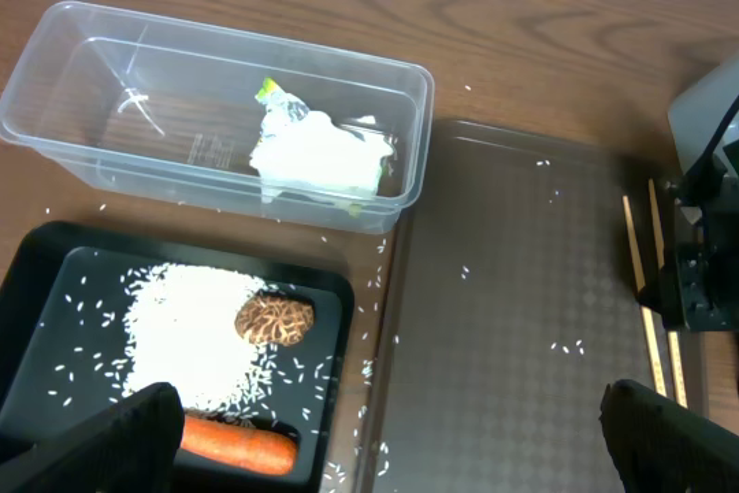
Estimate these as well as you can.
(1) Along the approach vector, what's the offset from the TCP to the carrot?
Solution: About 15.9cm
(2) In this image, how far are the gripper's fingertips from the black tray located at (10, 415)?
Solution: About 39.9cm
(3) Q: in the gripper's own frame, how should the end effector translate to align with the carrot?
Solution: 10.1cm left, then 21.1cm down
